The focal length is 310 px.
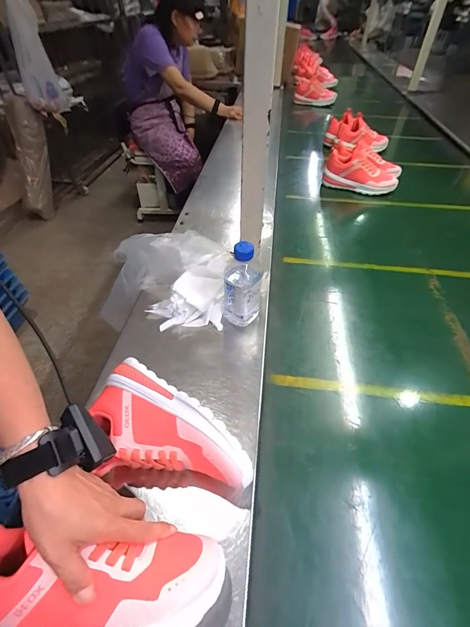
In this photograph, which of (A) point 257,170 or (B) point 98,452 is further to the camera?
(A) point 257,170

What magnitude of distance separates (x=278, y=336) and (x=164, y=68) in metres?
1.460

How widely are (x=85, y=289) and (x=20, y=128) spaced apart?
3.327 feet

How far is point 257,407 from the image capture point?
477mm

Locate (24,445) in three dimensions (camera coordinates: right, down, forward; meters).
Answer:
(-0.181, 0.114, 0.271)

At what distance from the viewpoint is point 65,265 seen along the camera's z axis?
1.847 meters

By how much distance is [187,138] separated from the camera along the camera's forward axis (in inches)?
68.83

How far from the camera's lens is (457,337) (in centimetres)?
61.9

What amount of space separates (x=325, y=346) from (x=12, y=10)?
86.47 inches

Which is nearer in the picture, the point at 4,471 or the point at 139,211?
the point at 4,471

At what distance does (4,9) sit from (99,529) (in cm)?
234.2

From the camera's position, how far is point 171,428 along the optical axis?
372mm

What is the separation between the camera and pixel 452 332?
0.625 meters

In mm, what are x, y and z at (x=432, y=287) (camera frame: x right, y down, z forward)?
(446, -59, 707)

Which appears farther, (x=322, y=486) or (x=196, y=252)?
(x=196, y=252)

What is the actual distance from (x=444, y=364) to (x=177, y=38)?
172.1 cm

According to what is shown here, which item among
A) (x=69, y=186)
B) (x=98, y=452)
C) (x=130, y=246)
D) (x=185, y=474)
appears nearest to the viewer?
(x=98, y=452)

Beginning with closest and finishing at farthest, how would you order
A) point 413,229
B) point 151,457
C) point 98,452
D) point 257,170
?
point 98,452 → point 151,457 → point 257,170 → point 413,229

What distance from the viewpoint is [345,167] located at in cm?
98.6

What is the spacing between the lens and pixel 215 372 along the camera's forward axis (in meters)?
0.521

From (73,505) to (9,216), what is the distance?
7.720 feet

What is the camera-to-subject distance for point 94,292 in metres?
1.721

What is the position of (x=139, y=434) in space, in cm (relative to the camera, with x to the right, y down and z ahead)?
(-11.5, 14.5, 37.7)
